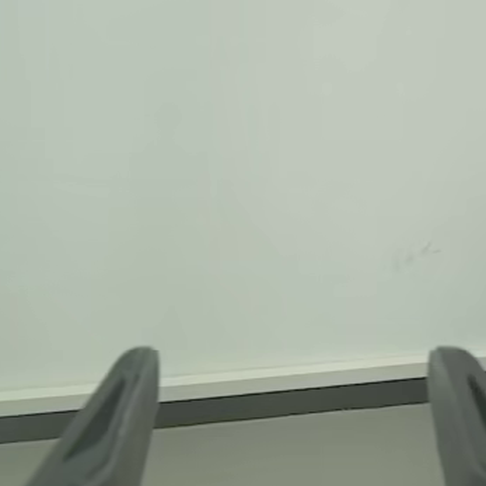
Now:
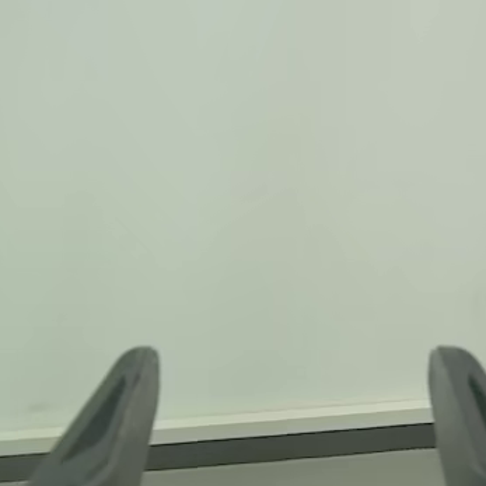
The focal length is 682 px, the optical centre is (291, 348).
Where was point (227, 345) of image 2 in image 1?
[148, 306]
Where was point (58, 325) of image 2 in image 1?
out of view
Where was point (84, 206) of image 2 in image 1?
out of view
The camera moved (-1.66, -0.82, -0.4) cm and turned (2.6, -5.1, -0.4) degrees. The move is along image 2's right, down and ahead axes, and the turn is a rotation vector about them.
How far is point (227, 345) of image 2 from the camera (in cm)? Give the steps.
In image 1: (148, 306)
Lens distortion: small
With the camera's turn undone = (148, 306) rotated by (-2.6, 5.1, 0.4) degrees = (211, 337)
Parallax in x = 211 − 227 = -16 px
Pixels from centre = 211 − 291 = -80 px
Depth = (focal length × move right − pixels from centre × move ahead) ÷ parallax = (682 × (-1.66) − (-80) × (-0.4)) ÷ (-16) = (-1132.12 − 32) ÷ (-16) = -1164.12 ÷ (-16) = 72.8 cm
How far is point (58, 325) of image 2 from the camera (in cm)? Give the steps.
In image 1: out of view, so can't triangulate
Depth ≈ 68.5 cm
